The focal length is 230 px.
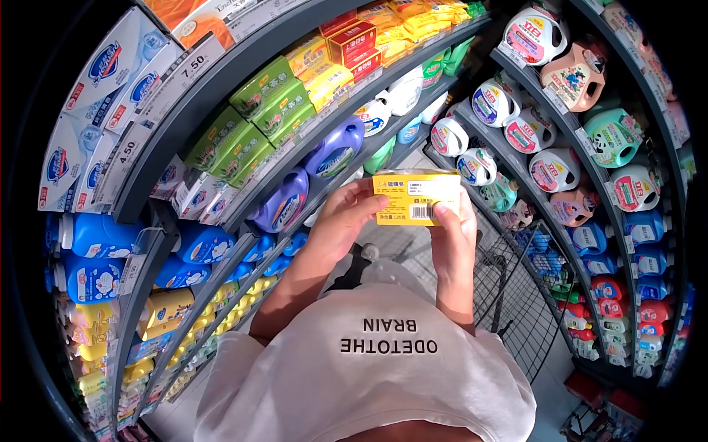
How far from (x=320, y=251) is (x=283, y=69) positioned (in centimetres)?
26.1

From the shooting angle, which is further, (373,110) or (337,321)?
(373,110)

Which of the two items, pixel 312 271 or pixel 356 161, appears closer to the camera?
pixel 312 271

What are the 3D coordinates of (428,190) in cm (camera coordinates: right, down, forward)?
(8.0, -4.4, 24.3)

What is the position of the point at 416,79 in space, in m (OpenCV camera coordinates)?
(0.204, -0.517, 0.637)

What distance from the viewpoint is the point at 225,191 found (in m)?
0.360

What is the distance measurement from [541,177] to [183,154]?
46.39 inches

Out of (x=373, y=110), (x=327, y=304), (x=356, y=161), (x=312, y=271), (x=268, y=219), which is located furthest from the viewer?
(x=356, y=161)

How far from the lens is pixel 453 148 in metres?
1.084

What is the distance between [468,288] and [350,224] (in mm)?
182

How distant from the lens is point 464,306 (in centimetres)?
29.6

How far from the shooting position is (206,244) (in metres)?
0.427

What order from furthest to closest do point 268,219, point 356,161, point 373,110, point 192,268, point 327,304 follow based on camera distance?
point 356,161, point 373,110, point 268,219, point 192,268, point 327,304

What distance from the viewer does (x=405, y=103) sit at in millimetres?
737

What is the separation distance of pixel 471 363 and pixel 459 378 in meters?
0.025

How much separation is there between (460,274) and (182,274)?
1.943ft

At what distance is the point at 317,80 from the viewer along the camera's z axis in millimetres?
358

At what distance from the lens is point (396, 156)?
122.5 cm

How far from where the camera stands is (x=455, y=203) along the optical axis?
0.239 metres

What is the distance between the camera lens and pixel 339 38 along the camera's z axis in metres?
0.299

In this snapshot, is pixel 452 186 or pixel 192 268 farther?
pixel 192 268

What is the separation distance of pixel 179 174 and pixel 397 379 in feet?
1.340

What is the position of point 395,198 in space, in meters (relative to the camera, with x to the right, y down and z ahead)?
(0.045, -0.036, 0.262)
